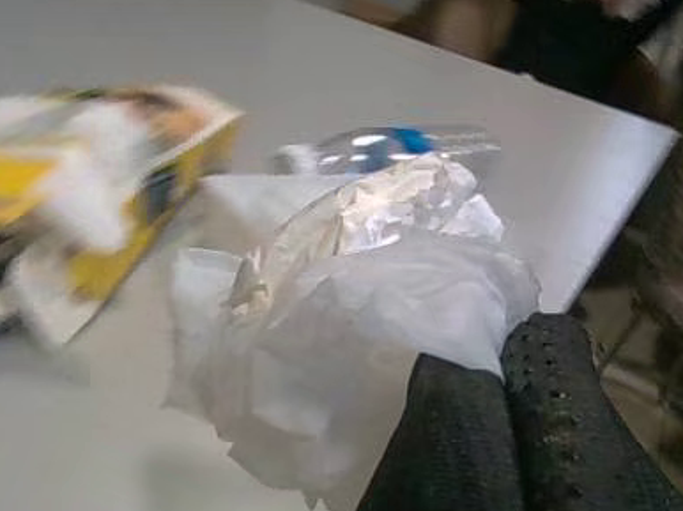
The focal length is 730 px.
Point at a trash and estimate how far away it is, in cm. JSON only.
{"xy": [301, 331], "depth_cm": 10.1}
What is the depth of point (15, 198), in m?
0.249
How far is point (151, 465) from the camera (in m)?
0.226
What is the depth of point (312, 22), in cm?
84.3
